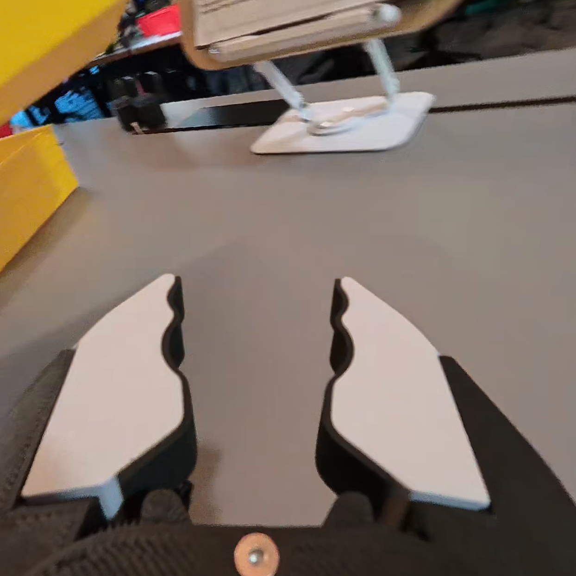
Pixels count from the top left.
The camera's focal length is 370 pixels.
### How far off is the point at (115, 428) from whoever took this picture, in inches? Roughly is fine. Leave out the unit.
3

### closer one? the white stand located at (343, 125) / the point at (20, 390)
point at (20, 390)

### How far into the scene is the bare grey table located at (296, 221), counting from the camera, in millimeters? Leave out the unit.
400

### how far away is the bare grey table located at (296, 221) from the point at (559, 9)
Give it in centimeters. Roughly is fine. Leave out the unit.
368

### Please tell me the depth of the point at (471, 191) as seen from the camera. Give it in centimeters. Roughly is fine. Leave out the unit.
37

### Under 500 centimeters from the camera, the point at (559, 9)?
Yes.

